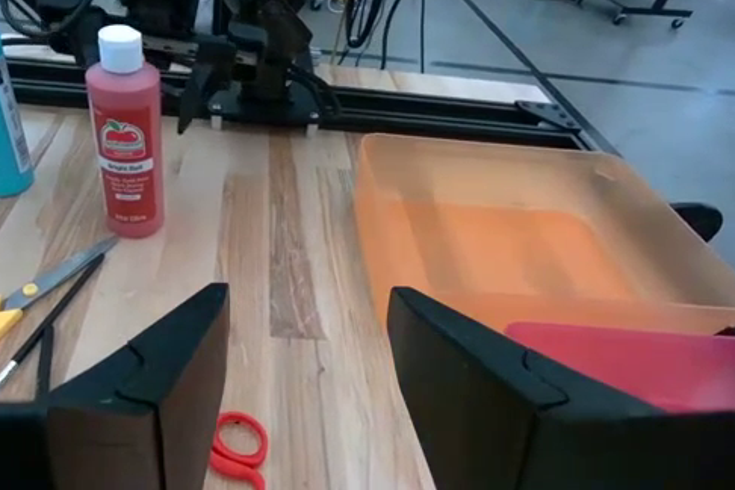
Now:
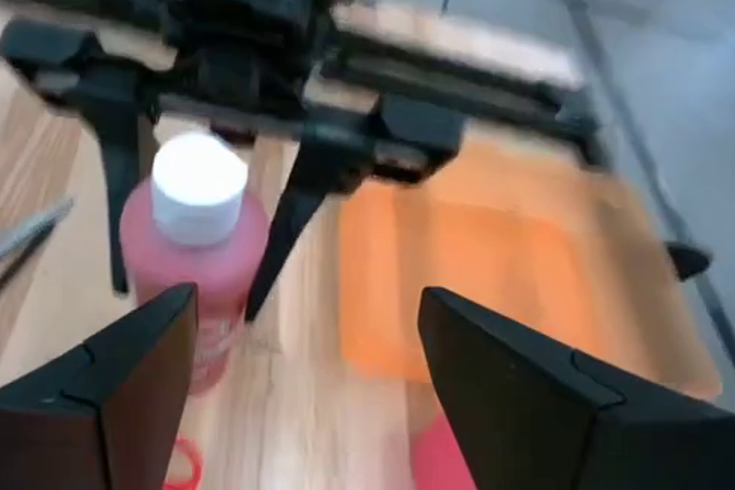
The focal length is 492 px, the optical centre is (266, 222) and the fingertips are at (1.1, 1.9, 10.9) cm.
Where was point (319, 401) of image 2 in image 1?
[371, 377]
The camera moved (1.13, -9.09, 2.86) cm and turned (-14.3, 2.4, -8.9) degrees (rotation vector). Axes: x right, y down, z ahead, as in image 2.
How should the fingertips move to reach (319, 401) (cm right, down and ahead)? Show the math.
Same point in image 1: (371, 377)
Lens distortion: small
Corrected for the turn = (371, 377) rotated by (14.3, -2.4, 8.9) degrees = (331, 261)
Parallax in y = 261 - 401 = -140 px
Pixels from centre = 261 - 222 = 39 px
Depth = (focal length * move down - pixels from centre * move ahead) / parallax = (492 * (-9.09) - 39 * 2.86) / (-140) = (-4472.28 - 111.54) / (-140) = -4583.82 / (-140) = 32.7 cm
Right of the camera = (x - centre x) * depth / focal length = (319 - 266) * 32.7 / 492 = 3.5 cm
Down from the camera = (y - centre y) * depth / focal length = (401 - 222) * 32.7 / 492 = 11.9 cm
Offset = (right, down, depth) - fingertips = (3.5, 11.9, 32.7) - (1.1, 1.9, 10.9) = (2.4, 10.0, 21.8) cm
Between the fingers? no
